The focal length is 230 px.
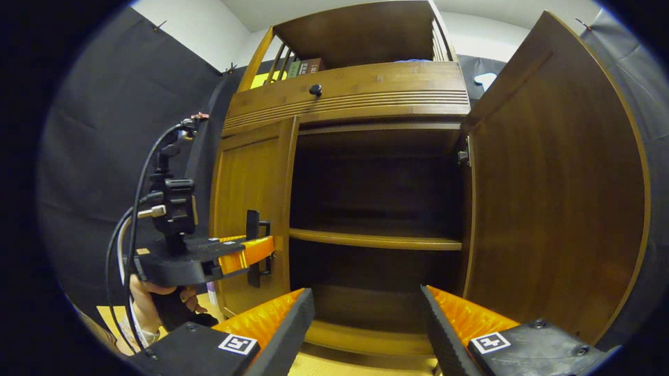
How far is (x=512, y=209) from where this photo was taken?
163mm

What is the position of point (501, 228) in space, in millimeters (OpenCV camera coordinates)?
(174, 50, 183)

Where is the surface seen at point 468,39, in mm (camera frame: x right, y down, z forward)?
(914, -1241, 1043)

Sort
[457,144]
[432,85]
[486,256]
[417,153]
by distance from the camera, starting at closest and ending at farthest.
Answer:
1. [486,256]
2. [432,85]
3. [457,144]
4. [417,153]

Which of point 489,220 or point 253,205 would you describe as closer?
point 489,220

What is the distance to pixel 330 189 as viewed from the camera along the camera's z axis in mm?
790

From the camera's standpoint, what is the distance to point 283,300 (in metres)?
0.13

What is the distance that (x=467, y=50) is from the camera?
3.220 feet

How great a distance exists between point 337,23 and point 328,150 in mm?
575

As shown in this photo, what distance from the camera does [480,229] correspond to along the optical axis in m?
0.24

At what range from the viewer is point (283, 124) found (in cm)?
37.1

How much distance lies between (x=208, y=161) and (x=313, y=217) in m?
0.75

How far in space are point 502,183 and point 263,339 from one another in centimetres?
25.3

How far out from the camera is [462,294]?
0.841ft

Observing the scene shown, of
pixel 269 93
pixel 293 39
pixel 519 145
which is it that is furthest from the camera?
pixel 293 39

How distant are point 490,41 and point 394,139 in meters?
1.65

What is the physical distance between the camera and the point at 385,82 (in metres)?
0.38

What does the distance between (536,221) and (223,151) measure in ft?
1.94

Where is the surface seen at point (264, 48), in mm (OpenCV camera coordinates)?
(-274, -565, 627)

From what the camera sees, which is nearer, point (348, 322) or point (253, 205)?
point (253, 205)

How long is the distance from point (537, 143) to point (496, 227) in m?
0.12

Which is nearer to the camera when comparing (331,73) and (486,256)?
(486,256)

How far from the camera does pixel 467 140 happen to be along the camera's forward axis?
0.28 m
